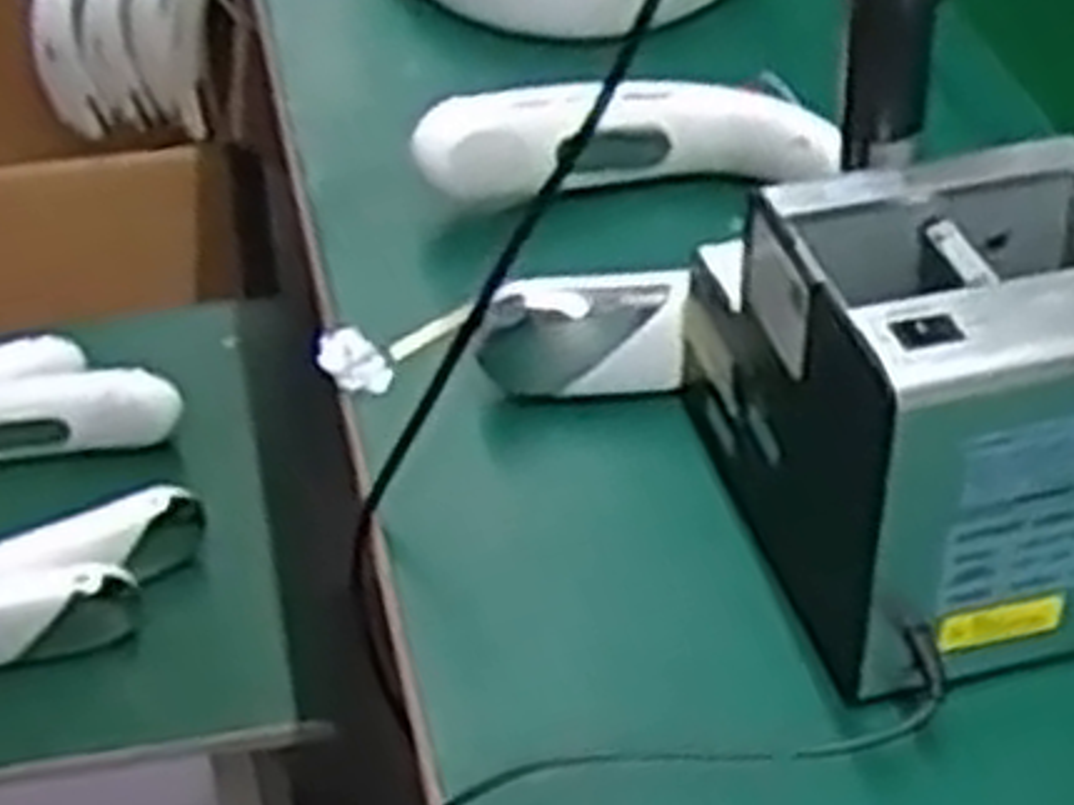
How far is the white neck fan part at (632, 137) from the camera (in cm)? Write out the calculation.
Endpoints: (414, 164), (835, 126)
Real span ≈ 20.6 cm
Apparent span = sqrt((835 - 414)^2 + (164 - 126)^2) = 423 px
Focal length ≈ 1830 px
Depth = focal length * real span / apparent span = 1830 * 20.6 / 423 = 89.1 cm
